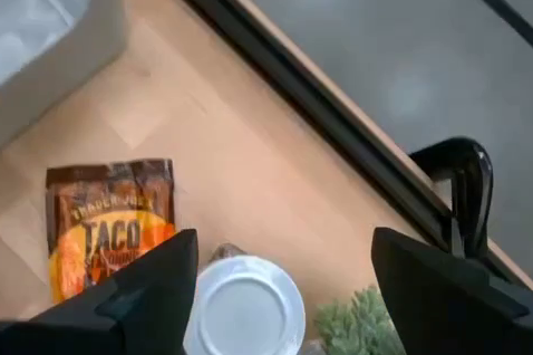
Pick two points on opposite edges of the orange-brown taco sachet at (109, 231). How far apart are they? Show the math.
Physical size ~ 7.8 cm
Endpoints: (46, 235), (175, 227)
Apparent size = sqrt((175 - 46)**2 + (235 - 227)**2) = 129 px
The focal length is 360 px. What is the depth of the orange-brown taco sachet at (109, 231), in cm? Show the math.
Depth = focal length * physical size / apparent size = 360 * 7.8 / 129 = 21.8 cm
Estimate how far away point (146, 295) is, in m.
0.07
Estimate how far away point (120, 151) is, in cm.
23.8
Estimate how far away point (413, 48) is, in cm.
125.4
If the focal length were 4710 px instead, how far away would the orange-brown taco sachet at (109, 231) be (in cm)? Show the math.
Depth = focal length * physical size / apparent size = 4710 * 7.8 / 129 = 284.8 cm
